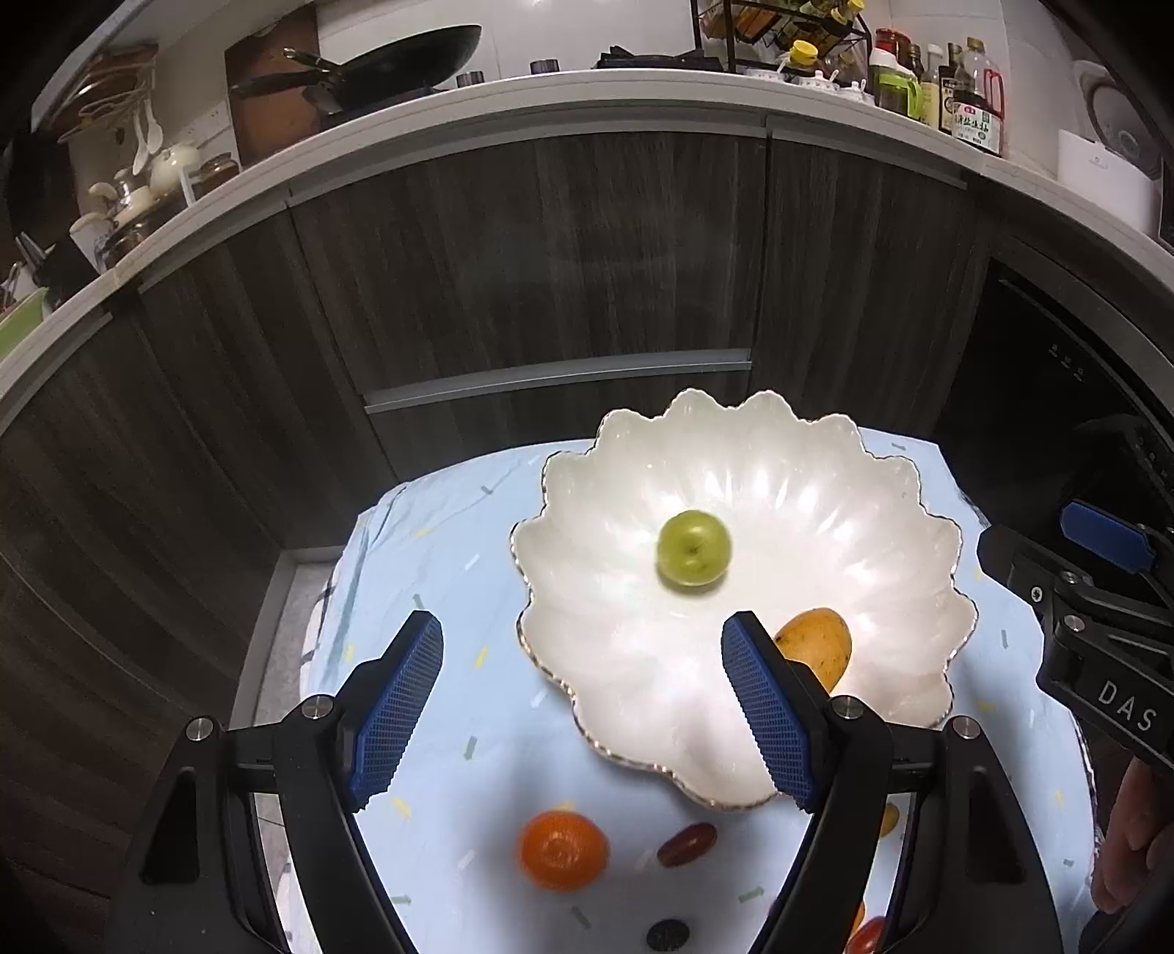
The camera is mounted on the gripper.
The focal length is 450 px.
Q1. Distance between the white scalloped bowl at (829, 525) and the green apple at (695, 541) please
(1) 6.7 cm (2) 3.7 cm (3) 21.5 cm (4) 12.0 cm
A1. 4

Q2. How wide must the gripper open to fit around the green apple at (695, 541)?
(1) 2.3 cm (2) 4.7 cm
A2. 2

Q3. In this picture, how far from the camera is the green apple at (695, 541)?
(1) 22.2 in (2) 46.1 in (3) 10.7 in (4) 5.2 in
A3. 3

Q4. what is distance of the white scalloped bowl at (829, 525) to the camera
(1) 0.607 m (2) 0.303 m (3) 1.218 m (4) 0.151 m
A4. 2

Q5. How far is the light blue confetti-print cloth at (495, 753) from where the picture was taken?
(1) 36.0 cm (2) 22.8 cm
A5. 2

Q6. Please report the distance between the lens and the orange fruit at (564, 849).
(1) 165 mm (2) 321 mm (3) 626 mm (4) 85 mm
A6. 1

